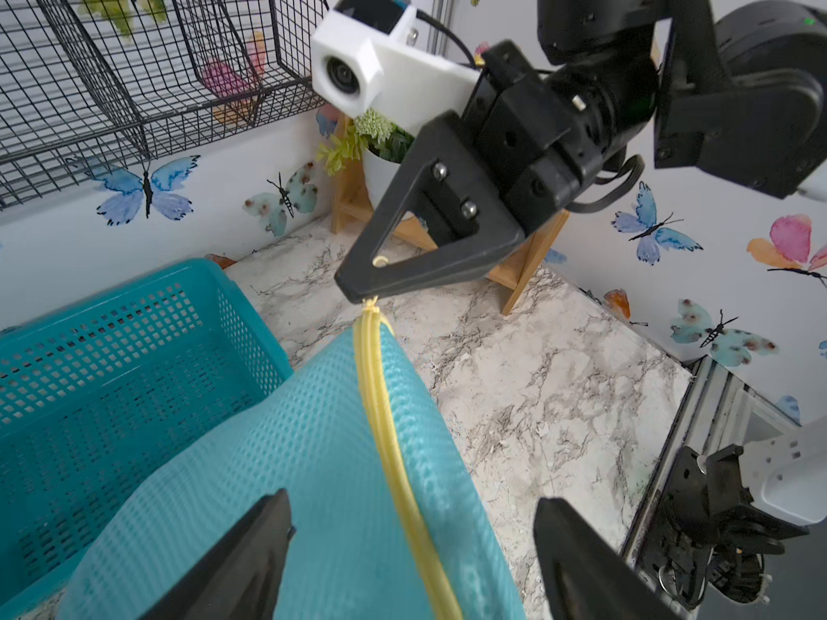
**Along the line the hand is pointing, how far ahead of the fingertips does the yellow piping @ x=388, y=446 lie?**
I'd say 0.9 in.

